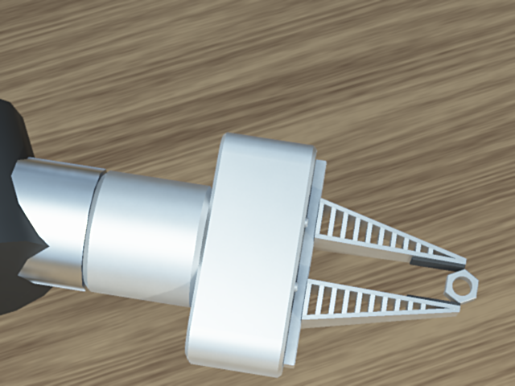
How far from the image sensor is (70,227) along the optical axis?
0.701 m

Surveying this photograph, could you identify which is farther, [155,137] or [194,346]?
[155,137]

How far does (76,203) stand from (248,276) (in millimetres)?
94

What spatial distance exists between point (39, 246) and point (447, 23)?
1.914 ft

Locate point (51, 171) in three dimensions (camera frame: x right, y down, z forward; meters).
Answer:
(-0.106, -0.011, 0.716)

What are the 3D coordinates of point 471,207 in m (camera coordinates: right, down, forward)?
(0.169, 0.012, 1.102)

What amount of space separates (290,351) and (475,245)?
0.410 meters

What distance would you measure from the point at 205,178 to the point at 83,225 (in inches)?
16.43

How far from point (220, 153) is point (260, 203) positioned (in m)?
0.033

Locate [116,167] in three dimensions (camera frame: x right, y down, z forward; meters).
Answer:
(-0.113, -0.020, 1.119)

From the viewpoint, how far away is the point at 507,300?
106.4 centimetres

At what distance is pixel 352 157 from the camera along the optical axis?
1124 mm

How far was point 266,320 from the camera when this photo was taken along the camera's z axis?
2.272 feet

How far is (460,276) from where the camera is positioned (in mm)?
719

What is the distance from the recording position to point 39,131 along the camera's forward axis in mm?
1135

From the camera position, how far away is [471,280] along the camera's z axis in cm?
71.8

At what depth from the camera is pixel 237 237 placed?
0.703 metres

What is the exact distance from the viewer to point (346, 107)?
3.760 ft

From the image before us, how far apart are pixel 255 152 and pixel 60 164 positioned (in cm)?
10.3

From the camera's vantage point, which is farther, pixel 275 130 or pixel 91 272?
pixel 275 130
